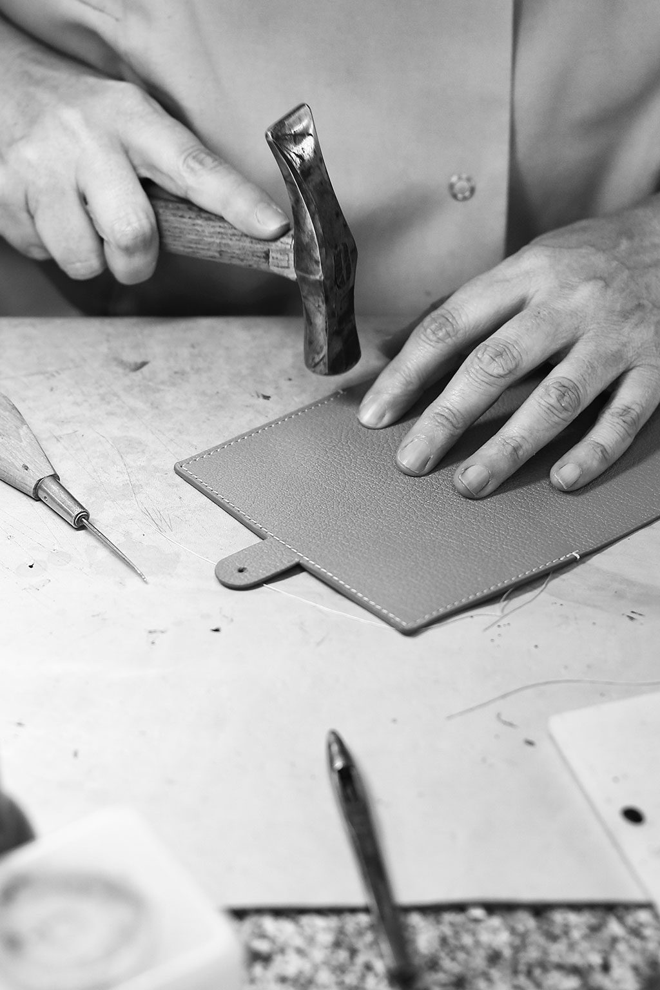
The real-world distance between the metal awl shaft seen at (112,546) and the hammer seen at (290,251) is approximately 6.6 inches.
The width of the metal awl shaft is 0.1 inches.
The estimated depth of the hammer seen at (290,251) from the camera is 26.2 inches.
